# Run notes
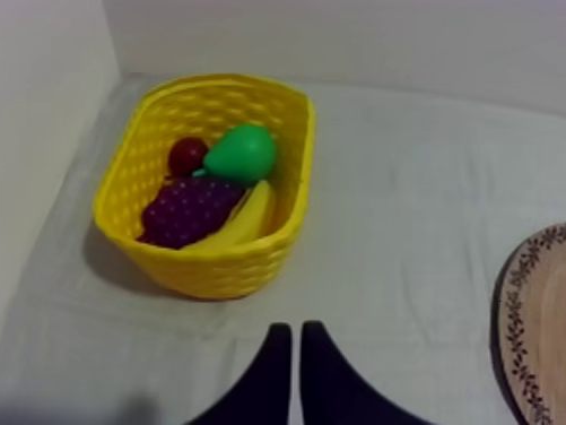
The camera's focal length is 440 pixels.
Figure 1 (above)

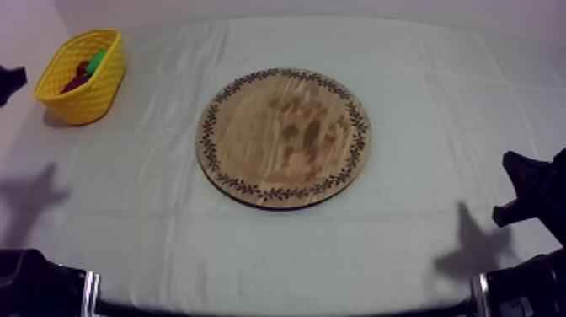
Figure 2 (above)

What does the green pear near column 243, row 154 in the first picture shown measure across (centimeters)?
around 6.8cm
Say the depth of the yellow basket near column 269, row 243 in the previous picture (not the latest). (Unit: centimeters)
around 34.8cm
